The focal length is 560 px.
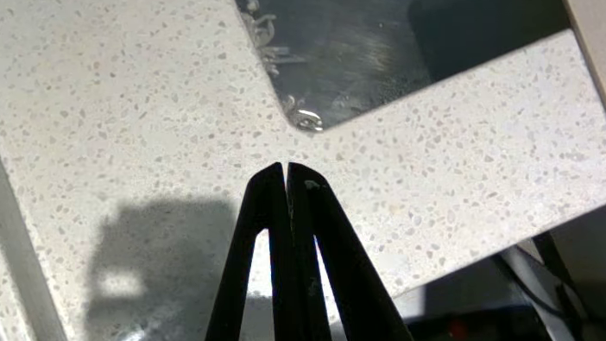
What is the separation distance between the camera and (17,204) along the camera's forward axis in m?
0.291

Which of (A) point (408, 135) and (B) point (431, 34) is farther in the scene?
(B) point (431, 34)

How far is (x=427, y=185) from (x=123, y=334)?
18.3 centimetres

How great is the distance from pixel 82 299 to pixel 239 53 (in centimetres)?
16.2

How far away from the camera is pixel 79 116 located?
304mm

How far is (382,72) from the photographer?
0.572 m

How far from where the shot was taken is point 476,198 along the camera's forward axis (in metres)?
0.320

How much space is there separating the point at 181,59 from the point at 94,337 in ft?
0.528

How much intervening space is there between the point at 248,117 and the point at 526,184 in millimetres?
158

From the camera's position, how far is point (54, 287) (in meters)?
0.288

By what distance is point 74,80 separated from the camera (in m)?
0.307

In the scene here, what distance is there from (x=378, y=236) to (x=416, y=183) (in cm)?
3.7

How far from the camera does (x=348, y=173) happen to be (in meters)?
0.314

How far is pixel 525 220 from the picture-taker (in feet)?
1.054

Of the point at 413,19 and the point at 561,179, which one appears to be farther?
the point at 413,19

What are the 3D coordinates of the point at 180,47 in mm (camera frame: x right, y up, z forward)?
(-71, 70, 320)

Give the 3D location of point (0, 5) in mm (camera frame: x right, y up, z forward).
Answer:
(-172, 94, 307)

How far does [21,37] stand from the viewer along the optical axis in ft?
1.004

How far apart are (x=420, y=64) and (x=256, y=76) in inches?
11.72

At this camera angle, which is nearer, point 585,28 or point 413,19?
point 585,28

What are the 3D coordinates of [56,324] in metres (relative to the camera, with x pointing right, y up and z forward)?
(-0.130, -0.081, 0.279)
